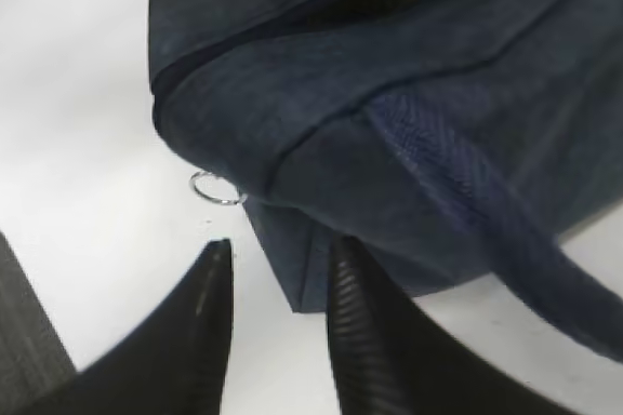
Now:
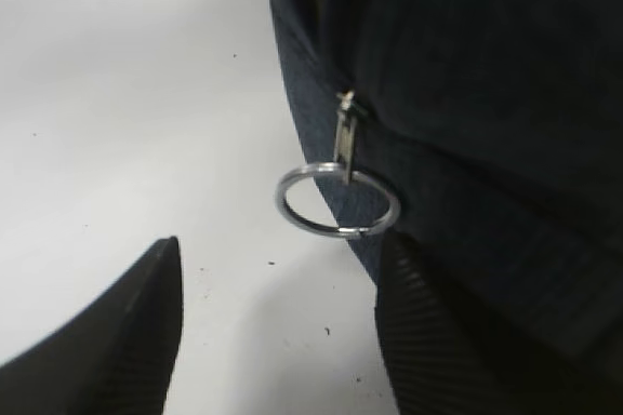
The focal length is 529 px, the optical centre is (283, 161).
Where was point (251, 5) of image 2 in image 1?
hidden
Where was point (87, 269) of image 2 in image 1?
[104, 225]
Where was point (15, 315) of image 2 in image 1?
[65, 250]
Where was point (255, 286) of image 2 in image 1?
[197, 234]
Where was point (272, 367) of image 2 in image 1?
hidden
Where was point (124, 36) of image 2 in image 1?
[128, 75]
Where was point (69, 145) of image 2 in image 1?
[93, 150]
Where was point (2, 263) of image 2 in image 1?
[56, 222]
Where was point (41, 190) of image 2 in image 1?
[77, 179]
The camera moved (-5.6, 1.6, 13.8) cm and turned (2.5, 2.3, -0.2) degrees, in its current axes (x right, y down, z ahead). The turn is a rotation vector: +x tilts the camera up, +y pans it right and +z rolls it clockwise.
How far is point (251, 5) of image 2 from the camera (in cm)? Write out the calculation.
In image 1: hidden, so can't triangulate
Depth ≈ 27.5 cm
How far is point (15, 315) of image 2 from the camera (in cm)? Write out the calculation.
In image 1: (65, 250)
Lens distortion: small
With the camera's turn undone = (65, 250) rotated by (-2.5, -2.3, 0.2) degrees = (37, 275)
Parallax in y = 275 − 315 = -40 px
Pixels from centre = 275 − 161 = 114 px
Depth = (focal length × move down − pixels from centre × move ahead) / parallax = (529 × 1.6 − 114 × 13.8) / (-40) = (846.4 − 1573.2) / (-40) = -726.8 / (-40) = 18.2 cm
